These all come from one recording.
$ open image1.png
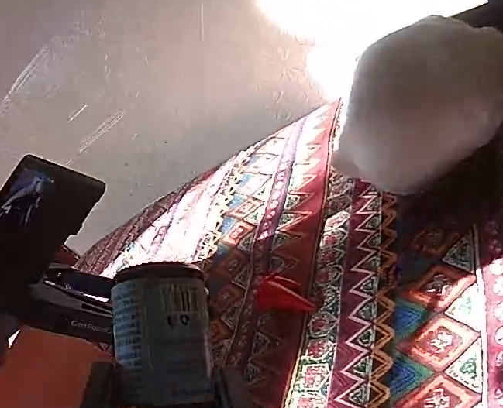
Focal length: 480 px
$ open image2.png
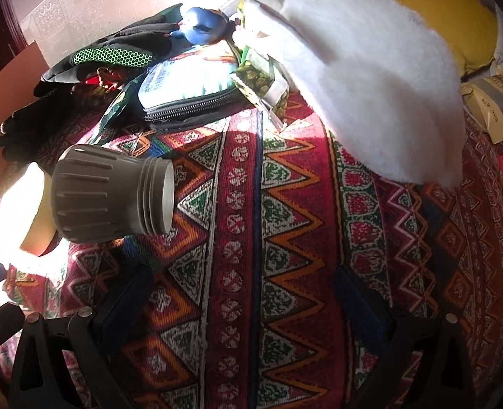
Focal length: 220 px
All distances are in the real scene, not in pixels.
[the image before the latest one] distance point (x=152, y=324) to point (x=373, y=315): 22 centimetres.
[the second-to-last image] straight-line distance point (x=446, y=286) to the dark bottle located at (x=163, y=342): 22 centimetres.
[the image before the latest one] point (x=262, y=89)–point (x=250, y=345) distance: 41 centimetres.
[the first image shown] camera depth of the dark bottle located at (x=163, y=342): 11 centimetres.
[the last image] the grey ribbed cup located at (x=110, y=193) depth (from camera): 8 centimetres.
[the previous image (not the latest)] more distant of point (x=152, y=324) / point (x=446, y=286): Point (x=446, y=286).
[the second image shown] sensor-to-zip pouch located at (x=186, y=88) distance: 14 centimetres.
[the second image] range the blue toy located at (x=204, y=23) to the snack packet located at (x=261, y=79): 13 centimetres.
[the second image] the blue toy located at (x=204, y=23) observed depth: 16 centimetres.
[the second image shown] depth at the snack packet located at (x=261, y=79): 13 centimetres.
